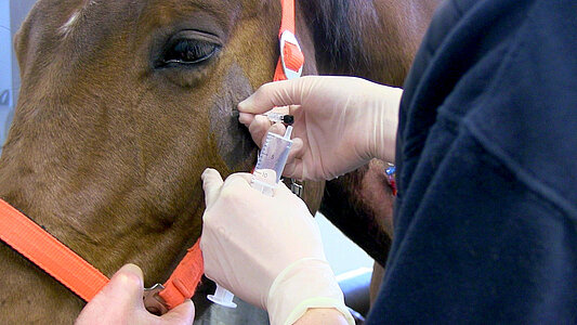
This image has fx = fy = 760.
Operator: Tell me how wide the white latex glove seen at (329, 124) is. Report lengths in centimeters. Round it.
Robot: 9 centimeters
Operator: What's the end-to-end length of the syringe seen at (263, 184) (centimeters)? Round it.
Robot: 17 centimeters
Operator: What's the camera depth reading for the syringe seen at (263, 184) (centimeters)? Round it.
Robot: 65 centimeters
